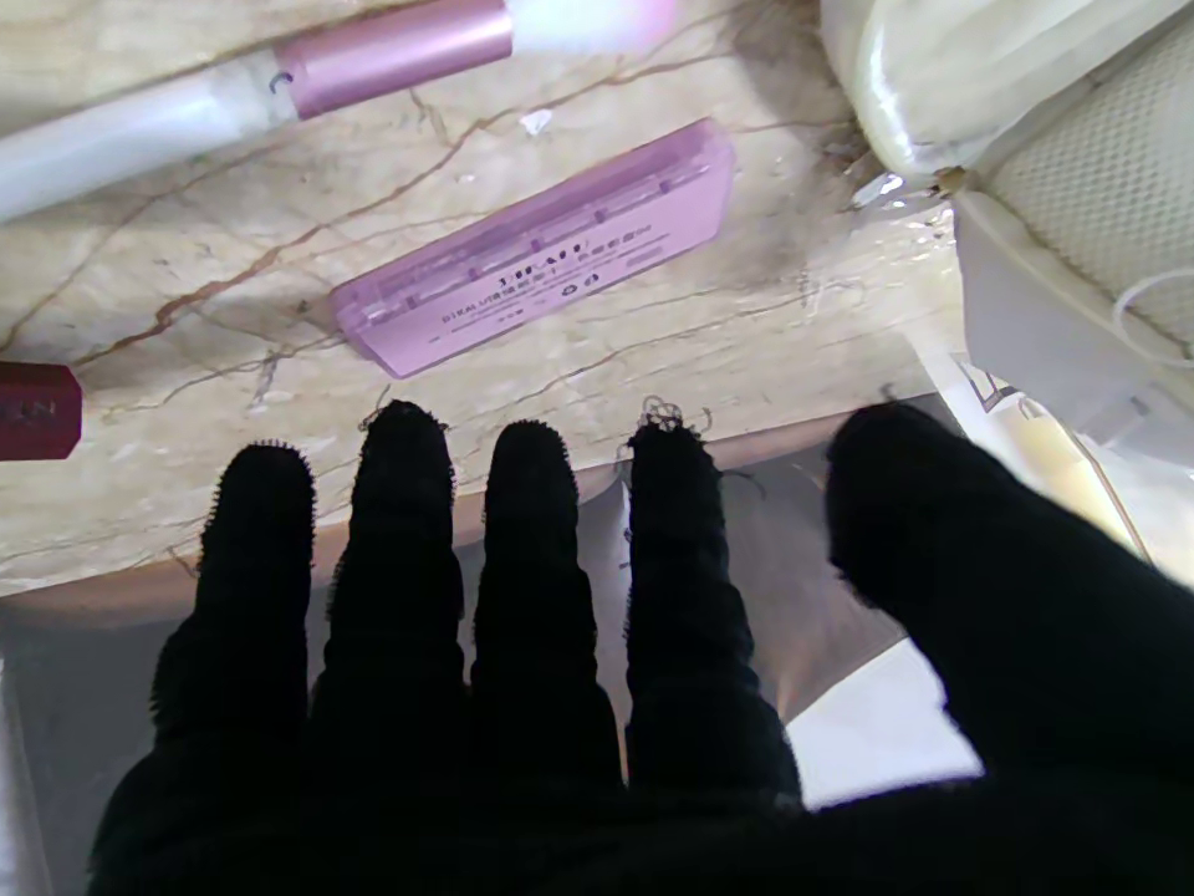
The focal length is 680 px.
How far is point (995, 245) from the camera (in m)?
0.207
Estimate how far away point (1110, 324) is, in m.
0.192
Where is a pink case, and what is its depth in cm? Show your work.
Location: (606, 225)
Edge pixels: (349, 339), (731, 169)
Size in the image = √((731 - 349)² + (339 - 169)²) = 418 px
True size ≈ 12.2 cm
Distance from the camera = focal length × true size / size in the image = 680 × 12.2 / 418 = 19.8 cm
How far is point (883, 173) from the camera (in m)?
0.234
